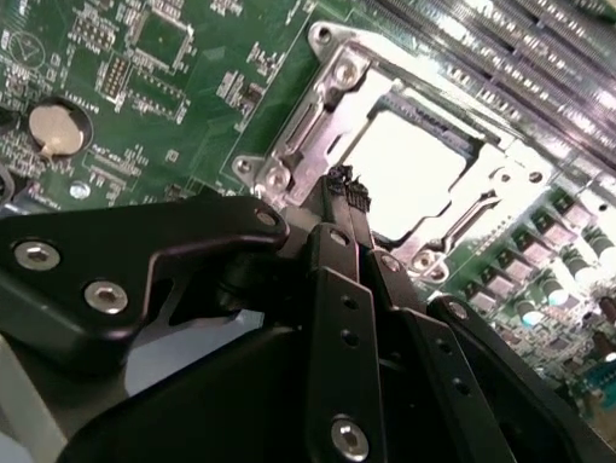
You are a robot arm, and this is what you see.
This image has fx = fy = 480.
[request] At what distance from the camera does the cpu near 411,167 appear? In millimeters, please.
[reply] The cpu near 411,167 sits about 172 millimeters away.
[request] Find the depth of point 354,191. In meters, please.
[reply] It's roughly 0.153 meters from the lens.
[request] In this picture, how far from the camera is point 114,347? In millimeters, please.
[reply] 67 millimeters.
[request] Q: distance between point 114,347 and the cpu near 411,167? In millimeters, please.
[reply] They're about 129 millimeters apart.
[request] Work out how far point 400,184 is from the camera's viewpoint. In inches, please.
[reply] About 6.9 inches from the camera.
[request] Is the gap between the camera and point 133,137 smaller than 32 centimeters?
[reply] Yes
